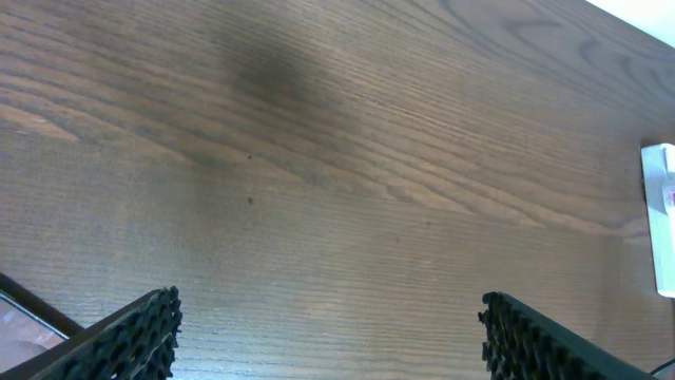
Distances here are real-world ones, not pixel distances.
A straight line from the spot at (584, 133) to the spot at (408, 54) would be 27.5cm long.
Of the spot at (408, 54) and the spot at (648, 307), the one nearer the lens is the spot at (408, 54).
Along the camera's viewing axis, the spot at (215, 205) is 25.7cm out.
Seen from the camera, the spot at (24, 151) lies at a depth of 21.9cm.
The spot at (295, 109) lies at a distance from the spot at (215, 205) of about 10.5cm.
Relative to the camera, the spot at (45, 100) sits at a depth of 22.7cm.
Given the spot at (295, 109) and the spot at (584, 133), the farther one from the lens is the spot at (584, 133).
